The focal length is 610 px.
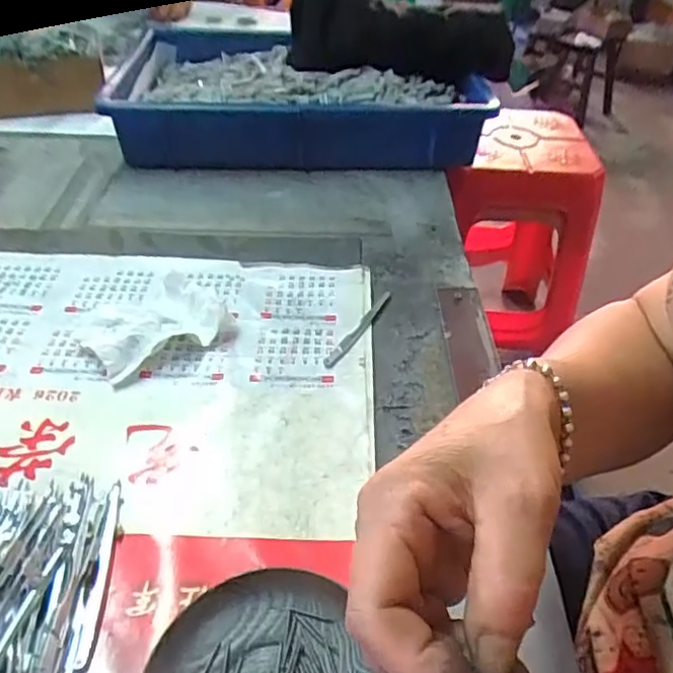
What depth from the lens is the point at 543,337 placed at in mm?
1249

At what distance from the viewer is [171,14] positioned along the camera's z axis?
1.590m

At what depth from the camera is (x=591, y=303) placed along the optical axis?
200.2cm

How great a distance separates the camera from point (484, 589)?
0.637ft

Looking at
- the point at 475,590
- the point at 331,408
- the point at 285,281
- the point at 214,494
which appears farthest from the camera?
the point at 285,281

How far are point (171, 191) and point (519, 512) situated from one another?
1.920ft

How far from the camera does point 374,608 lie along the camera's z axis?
0.188 metres

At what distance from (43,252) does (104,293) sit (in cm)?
9.7

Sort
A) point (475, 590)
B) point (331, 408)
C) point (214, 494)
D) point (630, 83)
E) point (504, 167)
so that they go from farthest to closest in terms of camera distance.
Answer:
point (630, 83), point (504, 167), point (331, 408), point (214, 494), point (475, 590)

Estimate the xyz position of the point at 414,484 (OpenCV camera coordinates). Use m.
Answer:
(0.026, 0.051, 0.209)

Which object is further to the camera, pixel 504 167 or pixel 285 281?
pixel 504 167

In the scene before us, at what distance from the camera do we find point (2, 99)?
811 millimetres

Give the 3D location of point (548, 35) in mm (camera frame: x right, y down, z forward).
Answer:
(840, -1190, 2427)

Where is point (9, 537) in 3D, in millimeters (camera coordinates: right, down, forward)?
(-173, 107, 325)

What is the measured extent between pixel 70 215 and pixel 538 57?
2288mm

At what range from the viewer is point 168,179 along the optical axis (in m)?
0.698

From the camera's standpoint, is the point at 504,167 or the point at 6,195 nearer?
the point at 6,195

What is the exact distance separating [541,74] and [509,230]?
1.307 meters

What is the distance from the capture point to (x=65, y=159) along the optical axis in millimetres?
752

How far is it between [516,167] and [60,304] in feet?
2.884

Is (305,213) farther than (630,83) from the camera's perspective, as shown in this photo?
No

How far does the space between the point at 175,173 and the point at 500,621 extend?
633 mm

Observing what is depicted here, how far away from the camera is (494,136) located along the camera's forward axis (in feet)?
3.619
